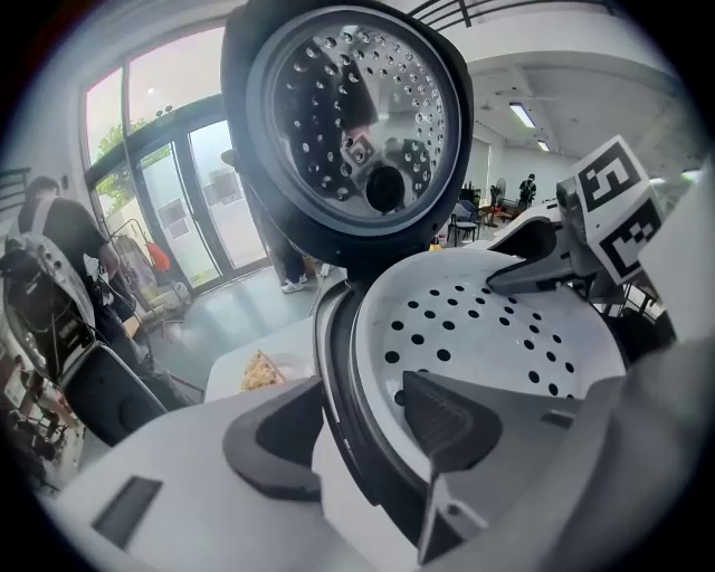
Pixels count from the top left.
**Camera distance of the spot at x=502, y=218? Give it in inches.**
Around 159.1 in.

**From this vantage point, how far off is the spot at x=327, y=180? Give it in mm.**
The spot at x=327, y=180 sits about 116 mm away.

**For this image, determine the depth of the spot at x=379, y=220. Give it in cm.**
It's about 15.5 cm away.

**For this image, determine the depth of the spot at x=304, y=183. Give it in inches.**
Roughly 4.2 in from the viewpoint.

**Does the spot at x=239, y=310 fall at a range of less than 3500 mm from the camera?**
yes

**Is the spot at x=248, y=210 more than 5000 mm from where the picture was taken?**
no

